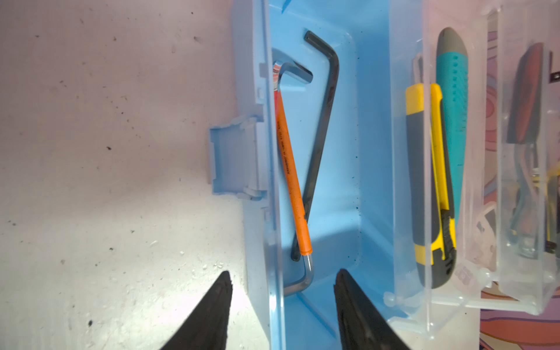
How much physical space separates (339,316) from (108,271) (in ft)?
0.470

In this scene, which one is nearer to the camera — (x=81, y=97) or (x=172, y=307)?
(x=81, y=97)

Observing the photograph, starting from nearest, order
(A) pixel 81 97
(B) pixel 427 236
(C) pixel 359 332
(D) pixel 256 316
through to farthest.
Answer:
(C) pixel 359 332
(A) pixel 81 97
(B) pixel 427 236
(D) pixel 256 316

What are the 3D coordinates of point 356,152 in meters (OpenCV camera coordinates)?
(0.086, -0.021, 0.225)

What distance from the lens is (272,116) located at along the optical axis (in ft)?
0.319

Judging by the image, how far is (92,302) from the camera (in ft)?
0.404

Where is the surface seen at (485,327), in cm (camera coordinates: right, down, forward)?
(47.9, 34.2, 45.9)

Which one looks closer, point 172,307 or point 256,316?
point 172,307

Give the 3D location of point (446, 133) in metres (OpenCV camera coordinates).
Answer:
(0.135, -0.029, 0.160)

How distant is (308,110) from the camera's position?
19.2cm

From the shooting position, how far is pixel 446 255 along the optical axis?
14.7 cm

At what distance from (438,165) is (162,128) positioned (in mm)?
202

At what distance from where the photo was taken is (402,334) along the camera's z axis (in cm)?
28.3

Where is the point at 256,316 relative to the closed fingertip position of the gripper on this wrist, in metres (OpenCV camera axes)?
(-0.022, 0.069, 0.081)

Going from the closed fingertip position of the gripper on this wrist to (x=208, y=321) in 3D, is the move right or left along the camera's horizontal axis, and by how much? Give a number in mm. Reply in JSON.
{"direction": "left", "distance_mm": 24}

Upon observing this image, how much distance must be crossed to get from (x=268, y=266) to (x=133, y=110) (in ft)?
0.418

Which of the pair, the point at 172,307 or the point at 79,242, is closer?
the point at 79,242

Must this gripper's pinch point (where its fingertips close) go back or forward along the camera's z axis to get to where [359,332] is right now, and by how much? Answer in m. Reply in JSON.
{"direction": "back", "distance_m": 0.025}

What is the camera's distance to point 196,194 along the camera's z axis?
5.90 inches

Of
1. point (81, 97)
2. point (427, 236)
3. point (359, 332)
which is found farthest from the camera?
point (427, 236)

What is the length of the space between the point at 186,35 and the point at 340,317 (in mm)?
190

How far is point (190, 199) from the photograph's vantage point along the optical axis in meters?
0.148

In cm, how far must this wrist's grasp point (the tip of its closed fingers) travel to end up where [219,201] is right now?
8.6

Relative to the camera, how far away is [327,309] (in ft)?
0.548

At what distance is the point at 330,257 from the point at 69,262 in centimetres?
20.6

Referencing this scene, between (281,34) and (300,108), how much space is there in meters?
0.062

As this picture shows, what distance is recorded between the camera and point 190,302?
15.0 cm
